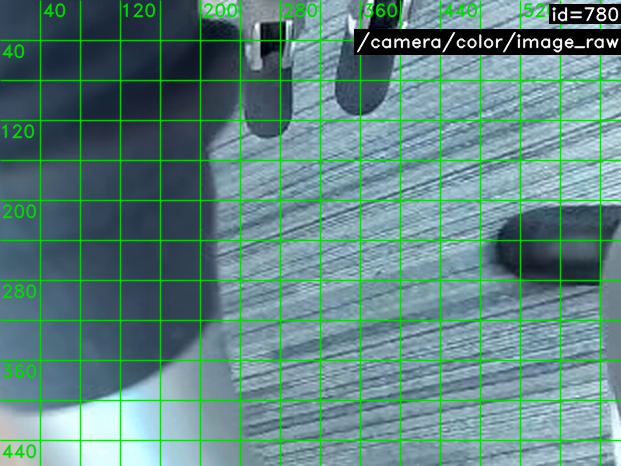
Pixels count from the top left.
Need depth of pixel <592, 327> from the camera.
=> around 22.3 inches
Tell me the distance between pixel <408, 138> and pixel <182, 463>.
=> around 22.2 inches
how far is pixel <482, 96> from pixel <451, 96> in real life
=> around 1.0 inches
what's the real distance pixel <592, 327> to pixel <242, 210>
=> around 13.1 inches
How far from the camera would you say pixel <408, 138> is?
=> around 23.7 inches
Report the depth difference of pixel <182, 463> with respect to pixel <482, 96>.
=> around -20.9 inches
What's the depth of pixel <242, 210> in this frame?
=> around 25.1 inches
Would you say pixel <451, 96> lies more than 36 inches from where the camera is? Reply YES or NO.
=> NO
